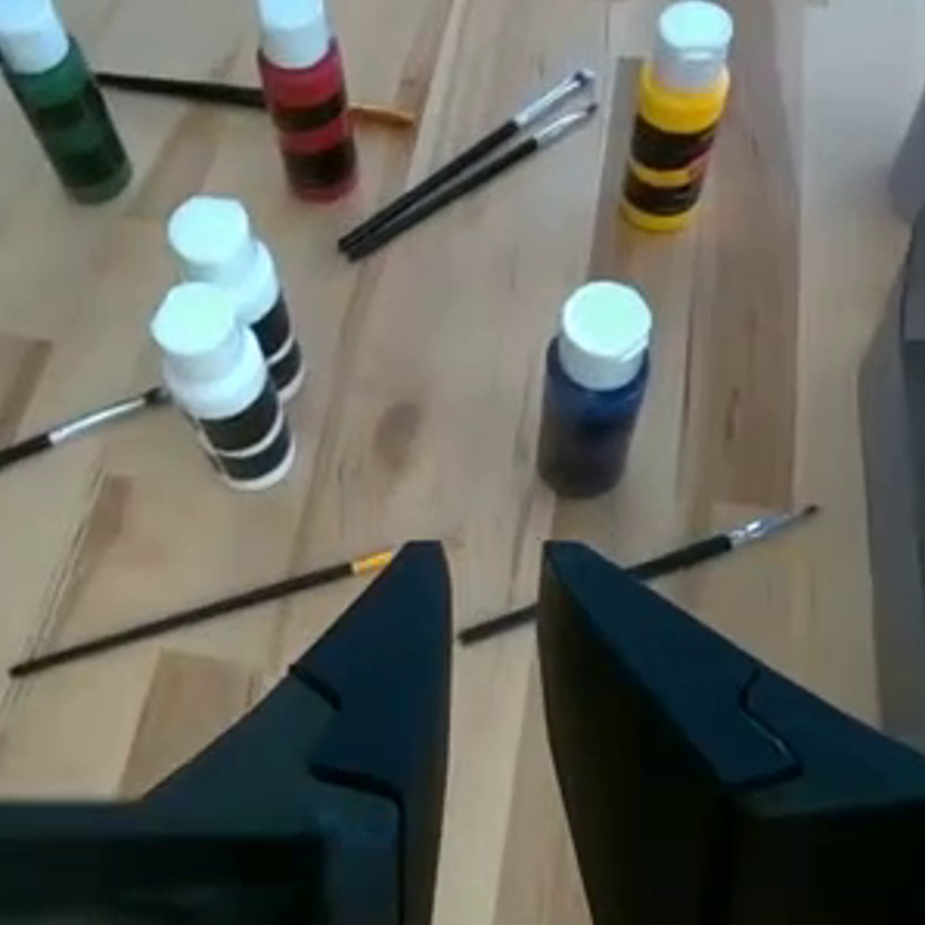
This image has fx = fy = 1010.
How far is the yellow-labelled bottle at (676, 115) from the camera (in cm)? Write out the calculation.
Actual size ≈ 2.9 cm
Opposite edges: (638, 109), (715, 122)
Size in the image = √((715 − 638)² + (122 − 109)²) = 78 px
Distance = focal length × actual size ÷ size in the image = 1010 × 2.9 ÷ 78 = 37.6 cm
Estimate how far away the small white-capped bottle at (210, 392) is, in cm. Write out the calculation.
Actual size ≈ 3.1 cm
Opposite edges: (180, 408), (266, 364)
Size in the image = √((266 − 180)² + (408 − 364)²) = 97 px
Distance = focal length × actual size ÷ size in the image = 1010 × 3.1 ÷ 97 = 32.3 cm
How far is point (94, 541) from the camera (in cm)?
38.3
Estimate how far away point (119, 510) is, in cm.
38.8
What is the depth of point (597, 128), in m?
0.465
